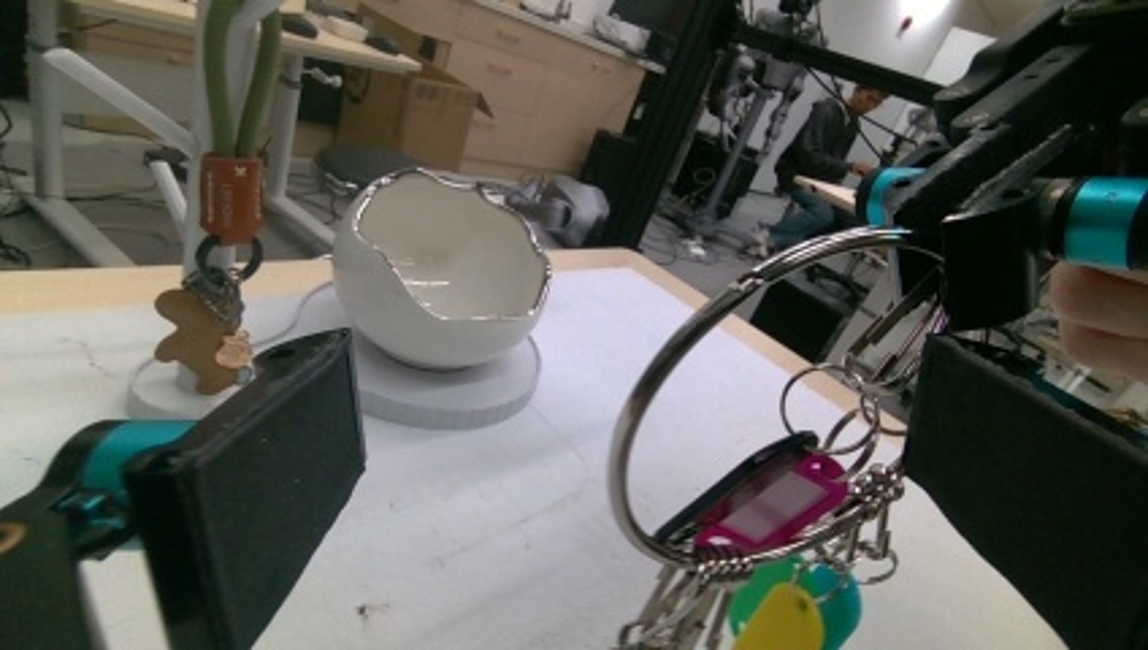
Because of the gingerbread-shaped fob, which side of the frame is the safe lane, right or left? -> Right
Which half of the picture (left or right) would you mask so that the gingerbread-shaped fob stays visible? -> Right
